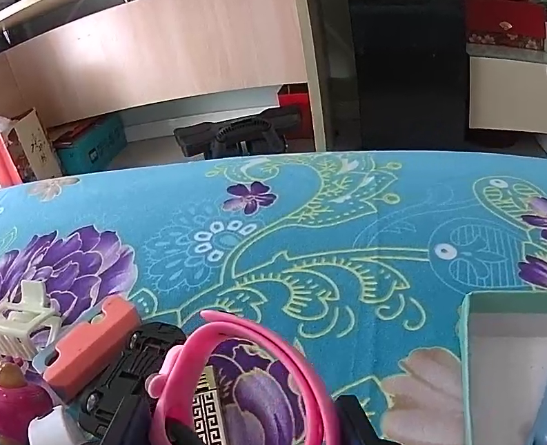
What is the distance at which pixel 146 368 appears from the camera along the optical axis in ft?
0.640

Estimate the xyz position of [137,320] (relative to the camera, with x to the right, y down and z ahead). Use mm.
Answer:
(-79, 56, 232)

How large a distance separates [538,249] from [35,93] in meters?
1.770

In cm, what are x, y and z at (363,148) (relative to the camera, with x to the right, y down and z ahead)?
(27.4, -22.9, 125.6)

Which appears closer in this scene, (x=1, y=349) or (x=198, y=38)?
(x=1, y=349)

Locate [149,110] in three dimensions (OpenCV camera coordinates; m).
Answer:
(-0.506, -0.482, 1.682)

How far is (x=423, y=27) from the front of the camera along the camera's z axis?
102.6 centimetres

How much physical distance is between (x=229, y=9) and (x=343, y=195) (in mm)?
1154

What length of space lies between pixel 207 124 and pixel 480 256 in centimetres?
120.8

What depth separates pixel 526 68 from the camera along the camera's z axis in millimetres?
1032

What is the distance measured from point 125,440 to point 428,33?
1206 mm

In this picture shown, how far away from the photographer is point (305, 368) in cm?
10.5

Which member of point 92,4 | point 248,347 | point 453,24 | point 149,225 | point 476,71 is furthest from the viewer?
point 92,4

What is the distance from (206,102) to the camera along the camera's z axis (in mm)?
1617

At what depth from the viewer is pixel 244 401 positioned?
197 mm

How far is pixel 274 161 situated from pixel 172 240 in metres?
0.125

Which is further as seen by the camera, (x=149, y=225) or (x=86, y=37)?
(x=86, y=37)

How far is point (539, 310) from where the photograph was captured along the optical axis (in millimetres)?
187

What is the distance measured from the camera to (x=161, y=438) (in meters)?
0.100

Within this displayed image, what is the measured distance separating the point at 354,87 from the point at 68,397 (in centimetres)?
143.8

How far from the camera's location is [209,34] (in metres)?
1.300

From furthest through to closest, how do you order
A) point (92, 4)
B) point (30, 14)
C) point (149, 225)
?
point (92, 4) → point (30, 14) → point (149, 225)

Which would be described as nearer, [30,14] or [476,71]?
[476,71]
